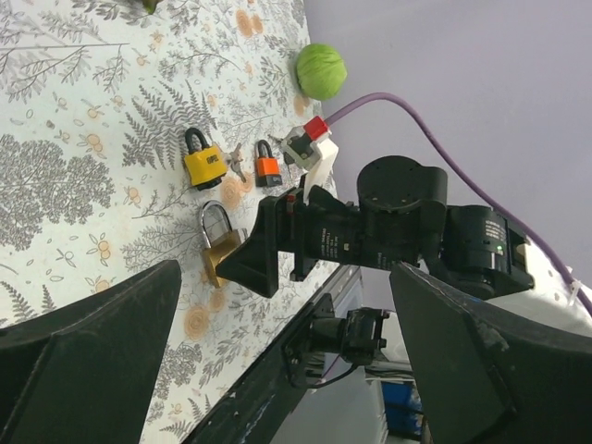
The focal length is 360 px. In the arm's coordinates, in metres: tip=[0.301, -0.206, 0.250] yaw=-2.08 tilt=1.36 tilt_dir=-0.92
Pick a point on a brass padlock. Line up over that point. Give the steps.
Brass padlock: pixel (216, 249)
Spot straight below the gripper: (5, 285)
Error right in the picture ≈ 0.208 m
Error up in the picture ≈ 0.056 m
Picture right, in the arm's axes = (cos(yaw), sin(yaw)) = (cos(-2.08), sin(-2.08)) = (-0.487, -0.873)
Picture up, in the arm's axes = (-sin(yaw), cos(yaw)) = (0.873, -0.487)
Move = error right * picture right + error up * picture up = 0.208 * (-0.487, -0.873) + 0.056 * (0.873, -0.487) = (-0.052, -0.209) m
Target = tip + move = (0.301, -0.206) + (-0.052, -0.209) = (0.249, -0.415) m
Distance to move = sqrt((-0.052)^2 + (-0.209)^2) = 0.215 m
Already lined up (within 0.02 m)? 0.215 >= 0.02, so no
